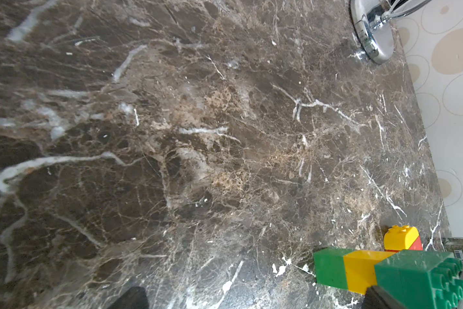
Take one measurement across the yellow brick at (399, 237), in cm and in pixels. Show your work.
Actual size ~ 5.0 cm
Opposite edges: (384, 237), (417, 237)
Size in the image = 417 - 384 = 33 px
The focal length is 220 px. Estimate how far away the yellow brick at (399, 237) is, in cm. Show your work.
Distance = focal length * actual size / size in the image = 220 * 5.0 / 33 = 33.3 cm
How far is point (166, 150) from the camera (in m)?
0.17
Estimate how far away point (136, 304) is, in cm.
8.6
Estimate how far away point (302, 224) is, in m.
0.25
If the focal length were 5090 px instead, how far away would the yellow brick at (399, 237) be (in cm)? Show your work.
Distance = focal length * actual size / size in the image = 5090 * 5.0 / 33 = 771.2 cm
